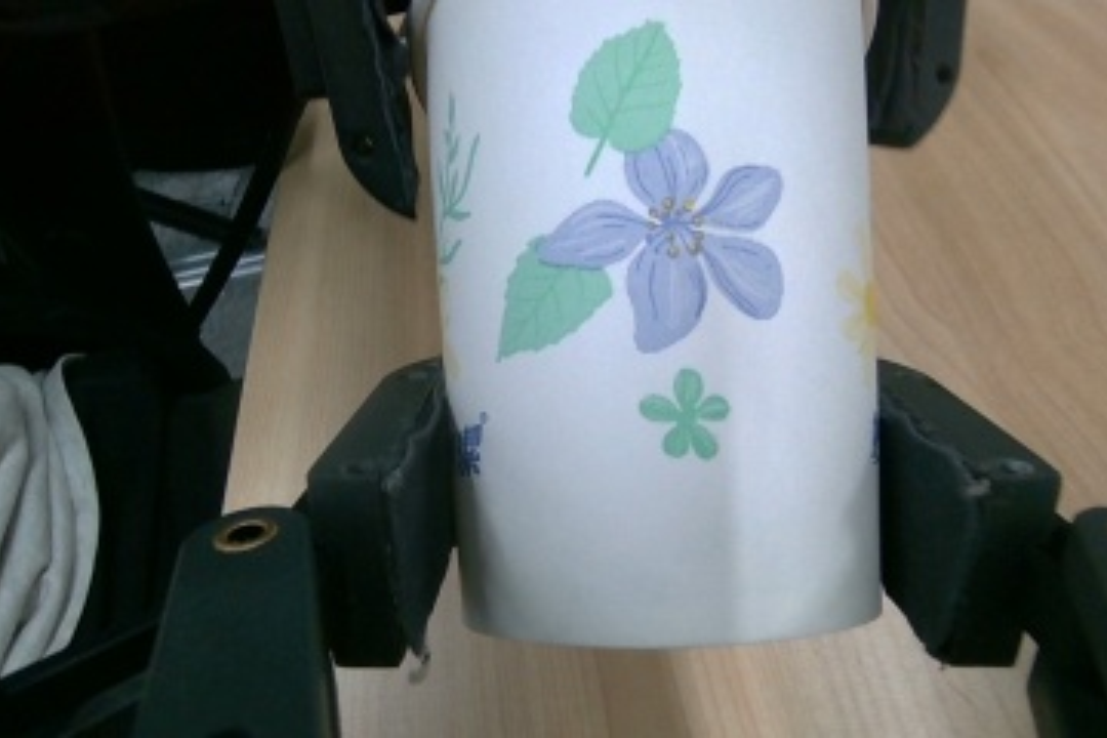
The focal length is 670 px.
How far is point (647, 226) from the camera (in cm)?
7.1
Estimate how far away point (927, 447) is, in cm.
7.4
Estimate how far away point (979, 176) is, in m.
0.27
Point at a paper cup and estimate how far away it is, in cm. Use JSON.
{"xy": [647, 176], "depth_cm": 7.1}
